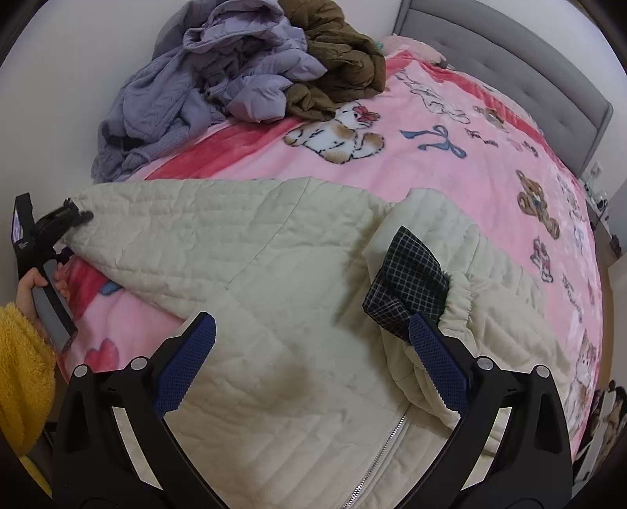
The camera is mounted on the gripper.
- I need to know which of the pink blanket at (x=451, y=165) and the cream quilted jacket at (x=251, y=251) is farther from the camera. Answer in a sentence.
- Between the cream quilted jacket at (x=251, y=251) and the pink blanket at (x=451, y=165), the one that lies farther from the camera is the pink blanket.
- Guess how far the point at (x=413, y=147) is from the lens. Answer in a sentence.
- The z-distance from the camera to the point at (x=413, y=147) is 44.5cm.
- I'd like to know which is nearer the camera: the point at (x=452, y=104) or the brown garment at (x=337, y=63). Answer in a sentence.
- Of the point at (x=452, y=104) and the brown garment at (x=337, y=63), the lower depth value goes to the brown garment at (x=337, y=63).
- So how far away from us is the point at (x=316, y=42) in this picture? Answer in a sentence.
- Along the camera's viewing axis, the point at (x=316, y=42) is 41.2cm out.
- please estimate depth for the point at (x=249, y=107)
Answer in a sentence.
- The estimated depth of the point at (x=249, y=107) from the camera is 38.8cm.
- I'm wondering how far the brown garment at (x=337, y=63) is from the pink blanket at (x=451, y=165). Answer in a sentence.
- The pink blanket at (x=451, y=165) and the brown garment at (x=337, y=63) sit about 33.2cm from each other.
